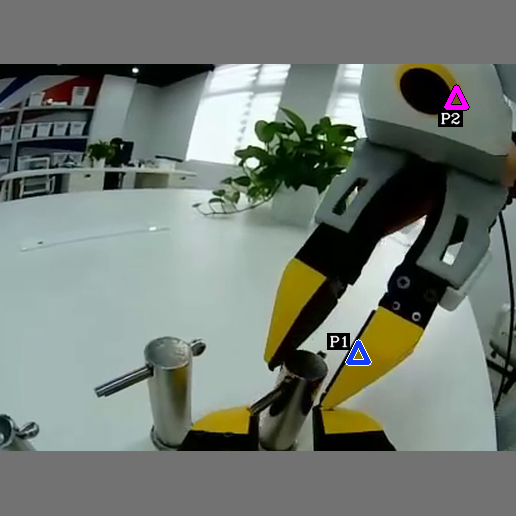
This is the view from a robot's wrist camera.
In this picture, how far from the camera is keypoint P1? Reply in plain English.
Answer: Keypoint P1 sits about 3.5 inches away.
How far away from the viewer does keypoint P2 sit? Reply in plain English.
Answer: The depth is 2.6 inches.
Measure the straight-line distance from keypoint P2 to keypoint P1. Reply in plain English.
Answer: Approximately 4.3 inches.
